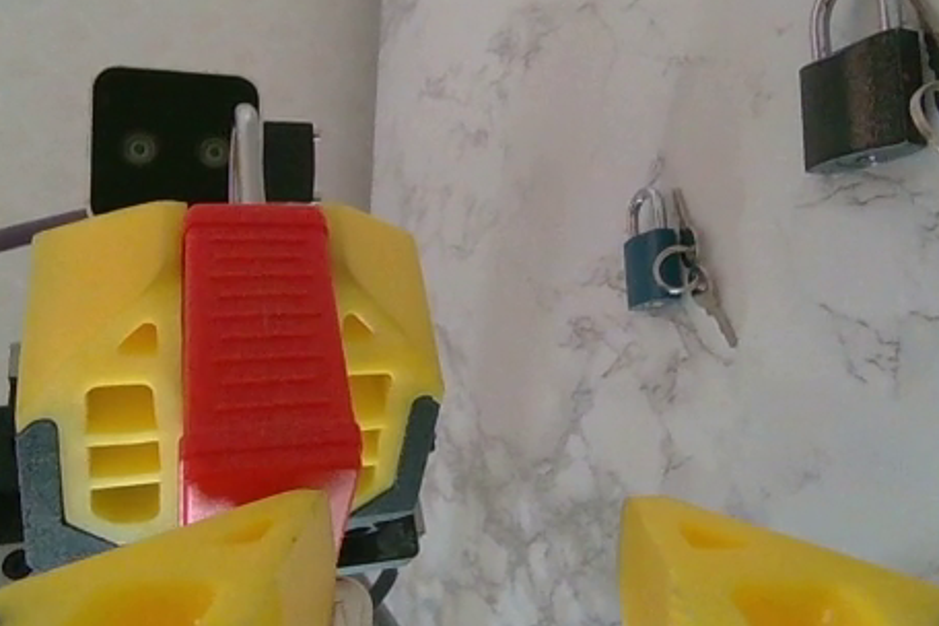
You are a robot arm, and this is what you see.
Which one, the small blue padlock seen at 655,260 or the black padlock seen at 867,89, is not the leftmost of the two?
the black padlock
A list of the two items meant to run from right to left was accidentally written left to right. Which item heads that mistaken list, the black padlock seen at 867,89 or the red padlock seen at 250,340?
the red padlock
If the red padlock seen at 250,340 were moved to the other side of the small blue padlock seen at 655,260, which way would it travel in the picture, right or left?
right
